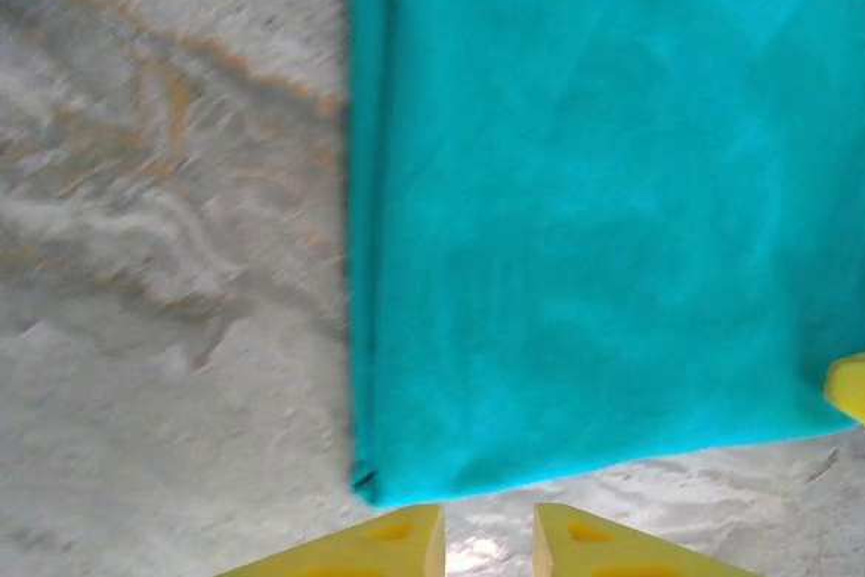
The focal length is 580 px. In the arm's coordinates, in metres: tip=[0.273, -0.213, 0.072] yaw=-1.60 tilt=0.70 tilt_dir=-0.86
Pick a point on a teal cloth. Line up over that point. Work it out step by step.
Teal cloth: at (626, 167)
Going straight down, the gripper lands at: (375, 467)
Gap right in the picture ≈ 0.079 m
Gap up in the picture ≈ 0.080 m
Picture right, in the arm's axes = (cos(yaw), sin(yaw)) = (cos(-1.60), sin(-1.60)) = (-0.029, -1.000)
Picture up, in the arm's axes = (-sin(yaw), cos(yaw)) = (1.000, -0.029)
Move = gap right × picture right + gap up × picture up = 0.079 × (-0.029, -1.000) + 0.080 × (1.000, -0.029) = (0.078, -0.081) m
New position = tip + move = (0.273, -0.213) + (0.078, -0.081) = (0.351, -0.294) m
Distance to move = √(0.078² + (-0.081)²) = 0.112 m
Lined up before the move (within 0.02 m)? 0.112 ≥ 0.02, so no
